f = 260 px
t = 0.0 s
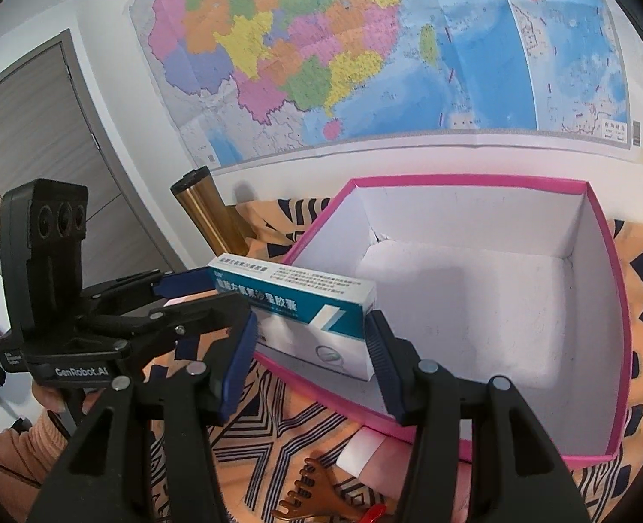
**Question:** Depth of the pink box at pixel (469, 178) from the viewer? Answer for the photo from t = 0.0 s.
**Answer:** 23.1 cm

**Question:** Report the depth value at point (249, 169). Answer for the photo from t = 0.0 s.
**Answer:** 51.2 cm

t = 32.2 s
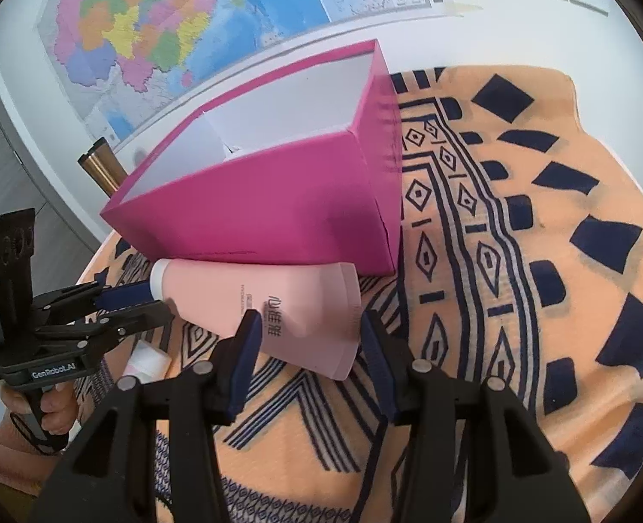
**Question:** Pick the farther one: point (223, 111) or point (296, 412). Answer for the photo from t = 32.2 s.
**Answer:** point (223, 111)

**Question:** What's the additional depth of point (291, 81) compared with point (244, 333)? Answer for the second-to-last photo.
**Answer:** 21.3 cm

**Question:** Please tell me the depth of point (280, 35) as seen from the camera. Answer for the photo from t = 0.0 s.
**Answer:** 25.9 cm

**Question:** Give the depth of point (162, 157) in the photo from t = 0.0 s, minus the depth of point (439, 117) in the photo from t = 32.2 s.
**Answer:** 47.6 cm

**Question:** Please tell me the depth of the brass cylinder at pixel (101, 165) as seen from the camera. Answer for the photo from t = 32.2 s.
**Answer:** 37.6 cm

